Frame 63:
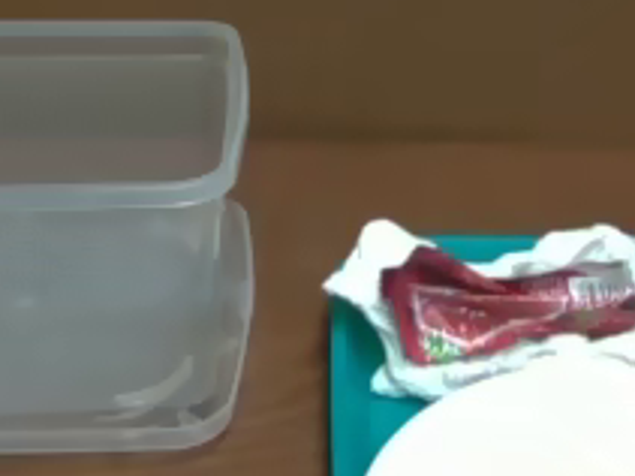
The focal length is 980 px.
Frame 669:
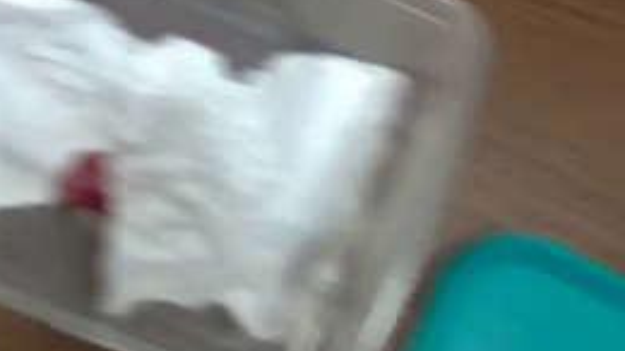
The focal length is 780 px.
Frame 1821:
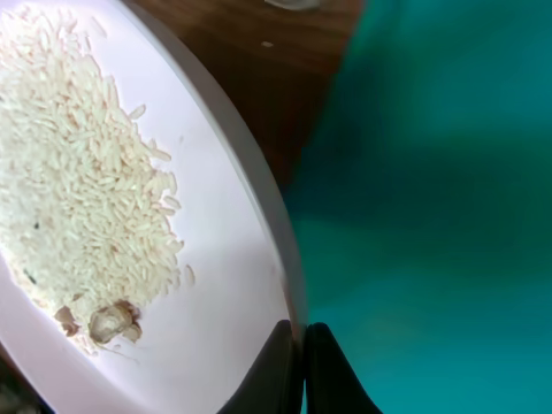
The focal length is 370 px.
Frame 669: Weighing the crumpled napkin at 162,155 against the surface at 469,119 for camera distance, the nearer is the crumpled napkin at 162,155.
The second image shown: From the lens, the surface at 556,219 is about 43.4 centimeters away.
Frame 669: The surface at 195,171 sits 37.2 centimeters from the camera.
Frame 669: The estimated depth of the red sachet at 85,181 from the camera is 37.1 centimeters.
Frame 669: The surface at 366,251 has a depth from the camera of 40.9 centimeters.
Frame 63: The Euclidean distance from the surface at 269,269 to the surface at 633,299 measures 17.3 centimeters.
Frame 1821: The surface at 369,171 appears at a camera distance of 20.9 centimeters.
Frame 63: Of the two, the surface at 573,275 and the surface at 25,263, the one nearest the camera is the surface at 25,263.
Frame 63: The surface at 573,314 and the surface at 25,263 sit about 20.7 centimeters from each other.
